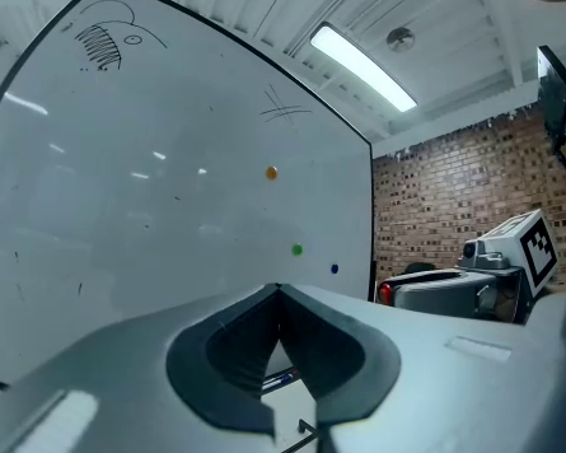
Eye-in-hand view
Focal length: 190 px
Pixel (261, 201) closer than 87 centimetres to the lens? Yes
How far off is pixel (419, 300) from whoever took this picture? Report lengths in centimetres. 14.9 centimetres
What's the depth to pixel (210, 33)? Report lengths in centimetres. 32.1 centimetres
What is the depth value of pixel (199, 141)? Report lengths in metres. 0.338 metres
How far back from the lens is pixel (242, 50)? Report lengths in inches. 15.2 inches
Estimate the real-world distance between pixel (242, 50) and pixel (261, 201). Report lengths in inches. 16.8 inches
